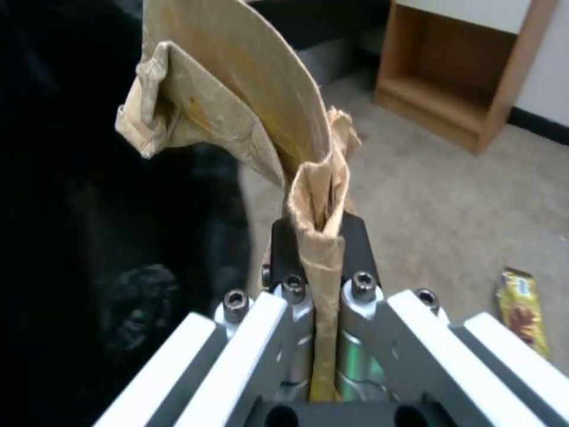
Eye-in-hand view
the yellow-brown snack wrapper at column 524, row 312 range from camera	52.5 cm
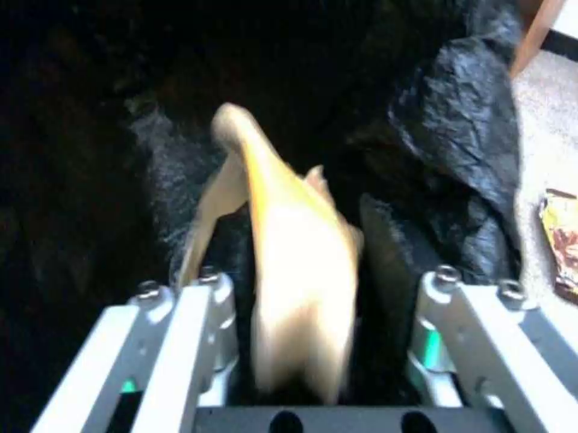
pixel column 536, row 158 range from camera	64.4 cm
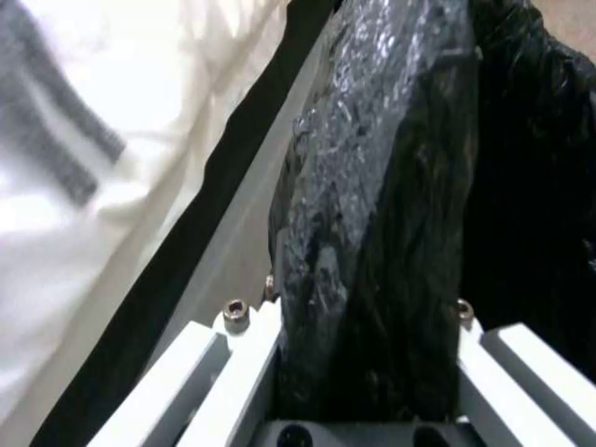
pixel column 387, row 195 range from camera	6.1 cm
